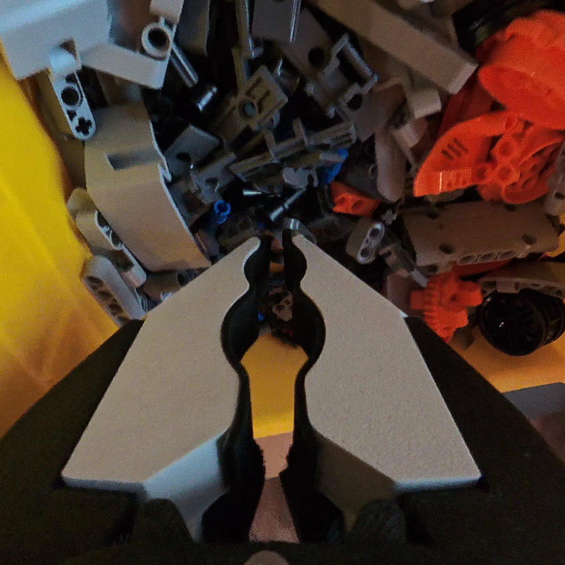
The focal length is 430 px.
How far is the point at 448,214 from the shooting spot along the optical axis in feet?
0.562

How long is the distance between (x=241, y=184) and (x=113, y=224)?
4.5 cm

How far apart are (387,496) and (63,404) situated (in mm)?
56

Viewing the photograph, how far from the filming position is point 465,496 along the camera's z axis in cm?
6.3

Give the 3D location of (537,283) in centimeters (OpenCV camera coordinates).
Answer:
(10.1, 0.0, 17.2)

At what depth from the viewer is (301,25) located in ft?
0.374

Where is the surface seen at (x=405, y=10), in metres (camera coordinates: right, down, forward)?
(0.032, -0.070, 0.110)

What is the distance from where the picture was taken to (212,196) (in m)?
0.142

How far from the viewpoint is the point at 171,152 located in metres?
0.126

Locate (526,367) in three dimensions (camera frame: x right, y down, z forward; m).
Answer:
(0.115, 0.040, 0.205)

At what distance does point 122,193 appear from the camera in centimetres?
12.3

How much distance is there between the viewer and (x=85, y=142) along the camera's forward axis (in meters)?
0.126

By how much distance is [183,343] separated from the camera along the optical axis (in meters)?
0.089

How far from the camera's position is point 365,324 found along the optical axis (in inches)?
3.72
